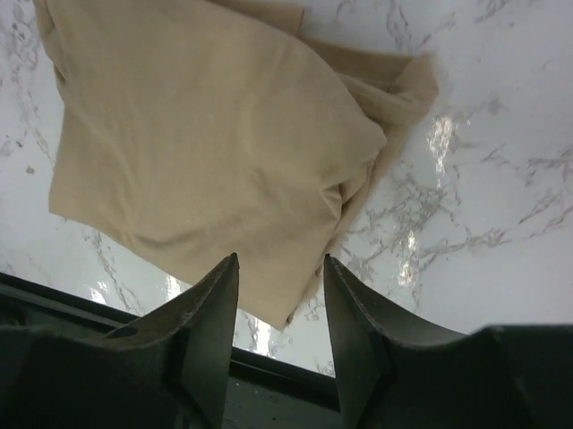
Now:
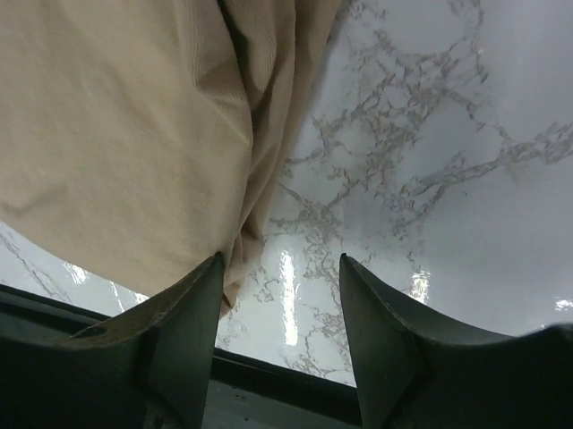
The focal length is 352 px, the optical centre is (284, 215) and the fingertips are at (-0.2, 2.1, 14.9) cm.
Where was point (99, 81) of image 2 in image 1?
[250, 176]
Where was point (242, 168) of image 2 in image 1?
[328, 234]
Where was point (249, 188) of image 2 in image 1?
[325, 245]
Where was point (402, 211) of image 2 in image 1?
[411, 266]
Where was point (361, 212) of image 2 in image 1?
[386, 265]
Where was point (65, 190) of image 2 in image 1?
[202, 233]
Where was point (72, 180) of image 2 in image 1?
[210, 227]
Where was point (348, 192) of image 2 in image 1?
[381, 253]
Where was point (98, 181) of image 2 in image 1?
[230, 230]
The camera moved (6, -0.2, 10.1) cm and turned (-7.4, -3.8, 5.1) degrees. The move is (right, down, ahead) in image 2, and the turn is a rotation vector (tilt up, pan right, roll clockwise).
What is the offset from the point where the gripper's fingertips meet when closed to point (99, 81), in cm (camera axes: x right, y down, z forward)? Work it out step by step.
Same point in image 1: (250, 176)
Lens distortion: small
Corrected for the turn = (250, 176) rotated by (7.4, 3.8, -5.1) degrees = (268, 132)
Shift in x = 268 - 99 = 169 px
Pixels from centre = 268 - 284 = -16 px
Depth = (focal length * move right - pixels from centre * move ahead) / shift = (352 * 6 - (-16) * 10.1) / 169 = (2112 - (-161.6)) / 169 = 2273.6 / 169 = 13.5 cm
Right of the camera: about -7.3 cm
Down from the camera: about -5.2 cm
From the fingertips = (right, down, depth) - fingertips = (-7.3, -5.2, 13.5) - (-0.2, 2.1, 14.9) = (-7.1, -7.3, -1.4) cm
Between the fingers? no
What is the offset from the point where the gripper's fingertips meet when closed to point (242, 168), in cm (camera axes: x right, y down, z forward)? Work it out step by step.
Same point in image 1: (328, 234)
Lens distortion: small
Corrected for the turn = (328, 234) rotated by (7.4, 3.8, -5.1) degrees = (352, 183)
Shift in x = 352 - 242 = 110 px
Pixels from centre = 352 - 284 = 68 px
Depth = (focal length * move right - pixels from centre * move ahead) / shift = (352 * 6 - 68 * 10.1) / 110 = (2112 - 686.8) / 110 = 1425.2 / 110 = 13.0 cm
Right of the camera = (x - centre x) * depth / focal length = (242 - 284) * 13.0 / 352 = -1.6 cm
Down from the camera = (y - centre y) * depth / focal length = (168 - 215) * 13.0 / 352 = -1.7 cm
From the fingertips = (right, down, depth) - fingertips = (-1.6, -1.7, 13.0) - (-0.2, 2.1, 14.9) = (-1.4, -3.8, -1.9) cm
Between the fingers? no
